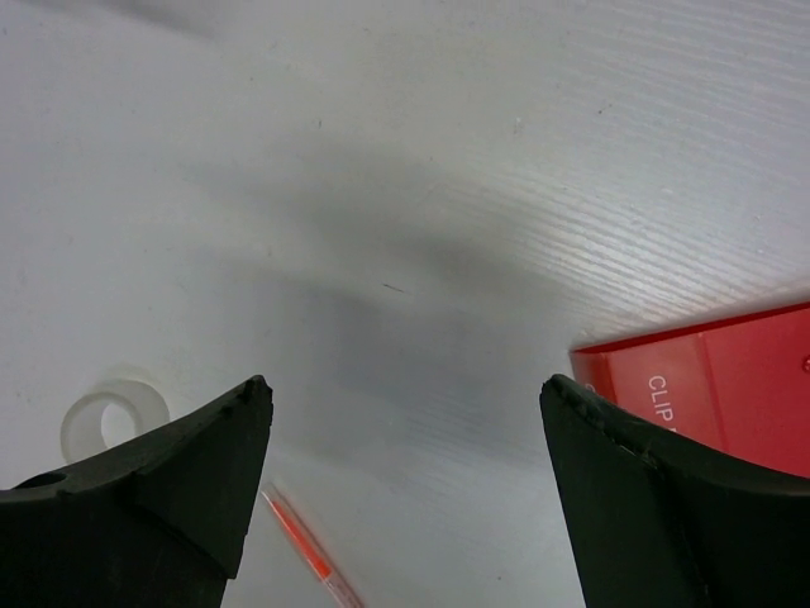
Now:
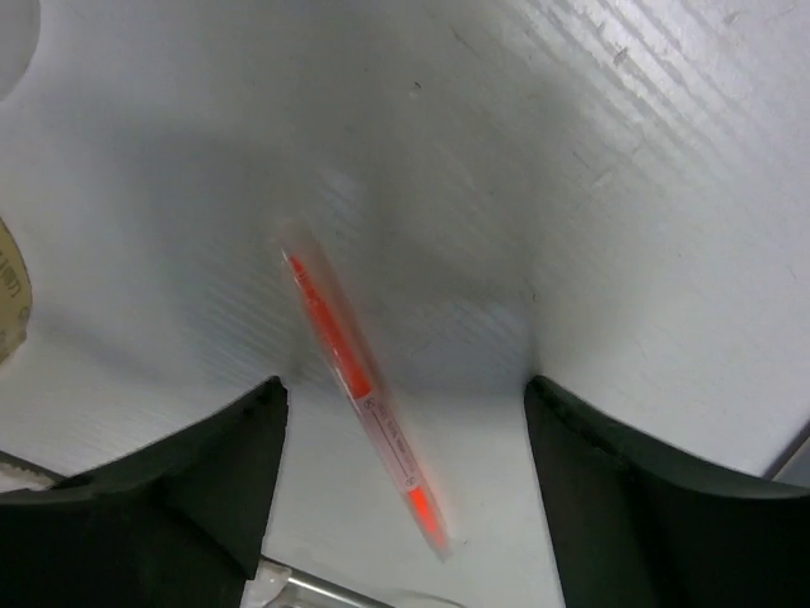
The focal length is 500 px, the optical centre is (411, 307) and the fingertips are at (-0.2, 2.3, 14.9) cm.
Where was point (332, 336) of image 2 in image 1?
[298, 538]
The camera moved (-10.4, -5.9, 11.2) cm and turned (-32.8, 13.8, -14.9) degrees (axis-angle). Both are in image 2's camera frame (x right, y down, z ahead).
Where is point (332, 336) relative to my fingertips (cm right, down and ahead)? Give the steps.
Same point in image 1: (298, 538)
Lens distortion: small
Without the rotation = (298, 538) rotated by (32.8, -13.8, 14.9) degrees = (153, 192)
Disparity in x = 153 − 332 = -179 px
Pixels from centre = 153 − 411 = -258 px
Depth = (focal length × move right − pixels from centre × move ahead) ÷ disparity = (500 × (-10.4) − (-258) × 11.2) ÷ (-179) = (-5200 − (-2889.6)) ÷ (-179) = -2310.4 ÷ (-179) = 12.9 cm
Right of the camera = (x − centre x) × depth ÷ focal length = (332 − 411) × 12.9 ÷ 500 = -2.0 cm
Down from the camera = (y − centre y) × depth ÷ focal length = (336 − 307) × 12.9 ÷ 500 = 0.7 cm
From the fingertips = (right, down, depth) − fingertips = (-2.0, 0.7, 12.9) − (-0.2, 2.3, 14.9) = (-1.8, -1.6, -2.0) cm
Would closing now pinch that exact spot? no
